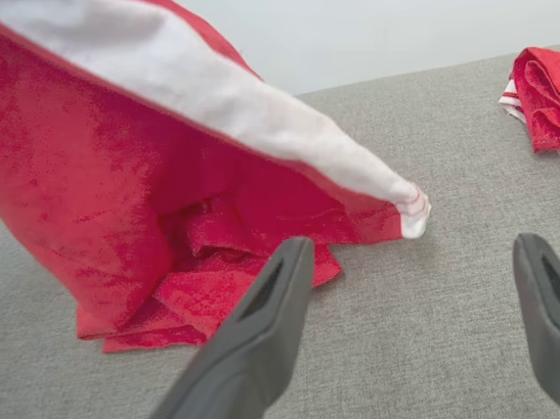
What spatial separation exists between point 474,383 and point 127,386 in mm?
149

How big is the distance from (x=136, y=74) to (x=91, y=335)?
0.493ft

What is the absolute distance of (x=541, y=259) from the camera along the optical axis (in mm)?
90

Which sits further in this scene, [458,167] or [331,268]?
[458,167]

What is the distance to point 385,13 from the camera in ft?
1.943

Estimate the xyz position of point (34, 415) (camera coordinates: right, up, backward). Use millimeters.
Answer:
(-102, -88, -251)

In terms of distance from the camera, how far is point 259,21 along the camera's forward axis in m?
0.624

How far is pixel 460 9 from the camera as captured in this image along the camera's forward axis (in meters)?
0.574

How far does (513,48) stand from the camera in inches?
23.12

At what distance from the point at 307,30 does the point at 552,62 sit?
1.313 feet

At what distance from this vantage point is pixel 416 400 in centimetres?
18.9

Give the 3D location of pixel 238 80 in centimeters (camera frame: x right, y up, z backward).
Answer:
(-1.2, 4.0, -16.3)

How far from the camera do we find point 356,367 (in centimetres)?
20.8

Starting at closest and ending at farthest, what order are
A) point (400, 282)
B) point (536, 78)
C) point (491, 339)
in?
point (491, 339) → point (400, 282) → point (536, 78)

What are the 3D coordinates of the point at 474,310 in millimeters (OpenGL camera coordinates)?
(82, -45, -207)

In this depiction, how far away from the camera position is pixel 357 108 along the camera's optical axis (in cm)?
39.6

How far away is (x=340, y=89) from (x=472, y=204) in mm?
226

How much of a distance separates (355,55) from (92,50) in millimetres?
514

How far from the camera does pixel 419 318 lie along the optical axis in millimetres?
214

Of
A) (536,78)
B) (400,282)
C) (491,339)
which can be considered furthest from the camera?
(536,78)

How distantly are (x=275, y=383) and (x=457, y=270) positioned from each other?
0.159 meters

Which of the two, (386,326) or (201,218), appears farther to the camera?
(201,218)

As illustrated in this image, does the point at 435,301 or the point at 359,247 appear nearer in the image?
the point at 435,301
